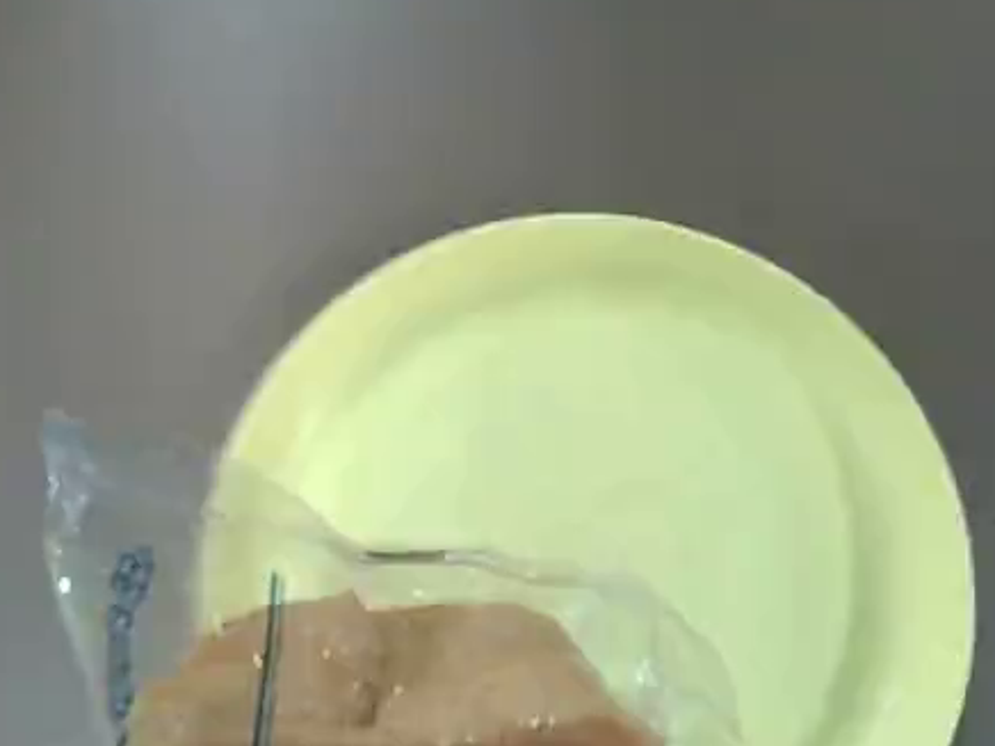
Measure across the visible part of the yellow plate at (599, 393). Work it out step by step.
Physical span ≈ 17.4 cm
Edge pixels: (374, 271), (965, 676)
Span in pixels = sqrt((965 - 374)^2 + (676 - 271)^2) = 716 px
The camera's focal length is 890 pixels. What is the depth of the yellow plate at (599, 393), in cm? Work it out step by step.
Distance from the camera = focal length * physical span / span in pixels = 890 * 17.4 / 716 = 21.6 cm
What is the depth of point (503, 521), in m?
0.230
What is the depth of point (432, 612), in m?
0.114
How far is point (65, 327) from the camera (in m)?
0.245
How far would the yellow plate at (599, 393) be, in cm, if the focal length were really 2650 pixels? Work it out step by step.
Distance from the camera = focal length * physical span / span in pixels = 2650 * 17.4 / 716 = 64.4 cm
